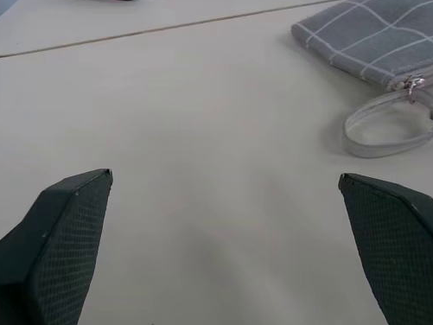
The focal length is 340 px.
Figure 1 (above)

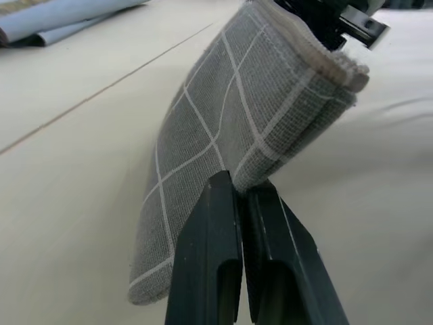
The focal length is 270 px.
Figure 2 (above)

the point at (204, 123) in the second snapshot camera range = 12.6 cm
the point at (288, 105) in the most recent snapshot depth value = 6.1 cm
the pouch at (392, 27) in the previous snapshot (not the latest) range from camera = 22.3 cm
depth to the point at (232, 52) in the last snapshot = 11.6 cm
